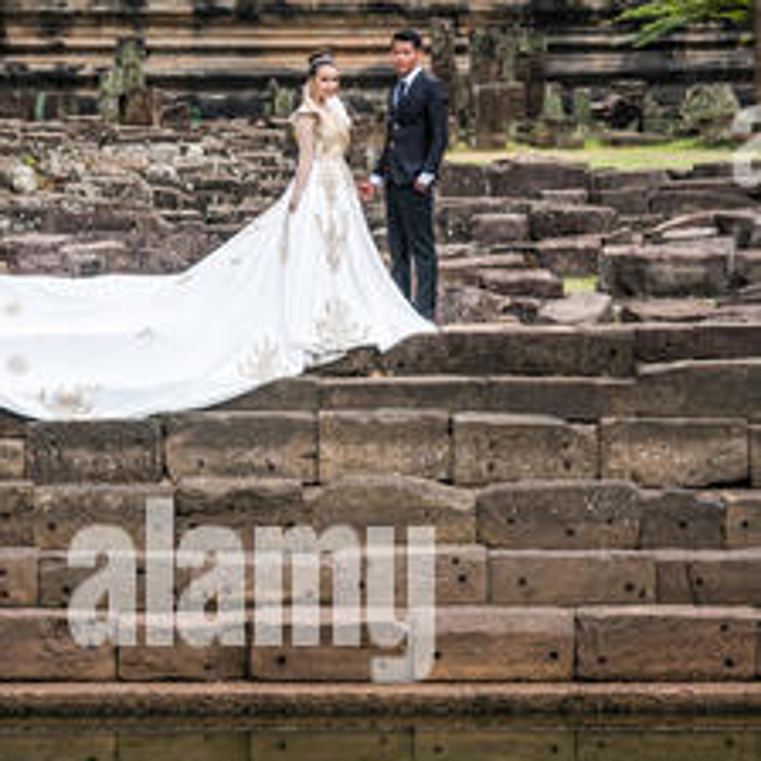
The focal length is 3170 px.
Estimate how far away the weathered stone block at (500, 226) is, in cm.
2156.2
